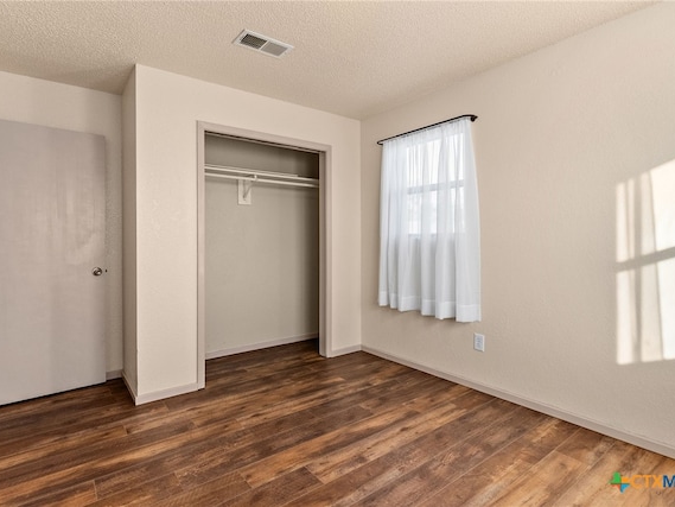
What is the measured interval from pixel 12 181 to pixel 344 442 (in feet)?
9.69

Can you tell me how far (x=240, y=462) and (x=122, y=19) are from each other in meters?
2.59

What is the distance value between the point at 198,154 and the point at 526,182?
97.4 inches

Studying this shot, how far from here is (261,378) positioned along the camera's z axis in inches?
133

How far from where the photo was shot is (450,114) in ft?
10.7

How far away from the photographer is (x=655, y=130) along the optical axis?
2206 mm

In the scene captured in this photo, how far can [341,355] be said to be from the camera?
13.4 ft

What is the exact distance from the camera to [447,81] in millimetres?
3188

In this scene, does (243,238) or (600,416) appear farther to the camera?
(243,238)

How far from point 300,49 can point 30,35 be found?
1682mm

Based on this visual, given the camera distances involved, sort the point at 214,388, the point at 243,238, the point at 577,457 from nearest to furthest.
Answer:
the point at 577,457 → the point at 214,388 → the point at 243,238

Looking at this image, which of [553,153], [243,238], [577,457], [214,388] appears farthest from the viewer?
[243,238]

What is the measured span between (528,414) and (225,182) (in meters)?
3.36

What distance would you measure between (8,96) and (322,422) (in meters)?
3.34

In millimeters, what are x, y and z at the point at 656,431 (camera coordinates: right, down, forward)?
(1772, 989, 2213)

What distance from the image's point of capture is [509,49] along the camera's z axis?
8.79 ft

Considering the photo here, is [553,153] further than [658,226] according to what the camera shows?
Yes

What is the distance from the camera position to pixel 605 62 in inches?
94.3

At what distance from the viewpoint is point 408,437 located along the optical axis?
2.35 m

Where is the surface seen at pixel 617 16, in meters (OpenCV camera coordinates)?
(1.63, -1.38, 2.32)

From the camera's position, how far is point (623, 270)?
2.33 m

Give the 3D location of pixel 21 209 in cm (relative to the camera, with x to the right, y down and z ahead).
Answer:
(-233, -32, 286)

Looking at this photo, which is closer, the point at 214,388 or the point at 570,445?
the point at 570,445
